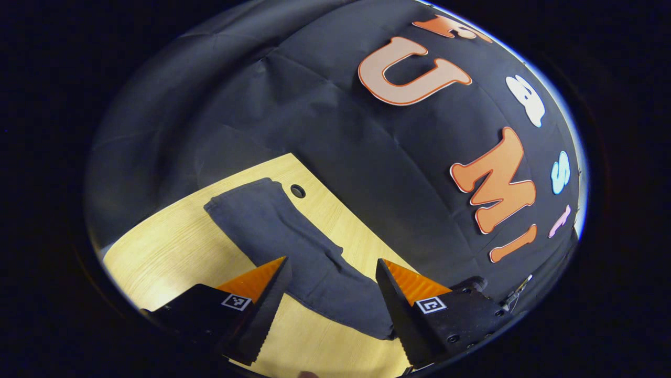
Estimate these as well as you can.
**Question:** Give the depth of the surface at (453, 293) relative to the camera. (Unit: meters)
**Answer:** Along the camera's viewing axis, the surface at (453, 293) is 0.062m out.

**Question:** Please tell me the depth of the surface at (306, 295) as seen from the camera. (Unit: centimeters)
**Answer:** The surface at (306, 295) lies at roughly 30.9cm from the camera.

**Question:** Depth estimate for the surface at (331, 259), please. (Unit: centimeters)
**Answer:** The estimated depth of the surface at (331, 259) from the camera is 42.6cm.

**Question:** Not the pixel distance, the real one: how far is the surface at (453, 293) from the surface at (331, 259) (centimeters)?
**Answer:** The surface at (331, 259) lies at a distance from the surface at (453, 293) of about 39.9cm.

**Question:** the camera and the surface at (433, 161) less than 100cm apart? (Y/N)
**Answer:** Y

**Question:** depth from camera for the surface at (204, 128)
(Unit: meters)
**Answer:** Relative to the camera, the surface at (204, 128) sits at a depth of 0.499m.

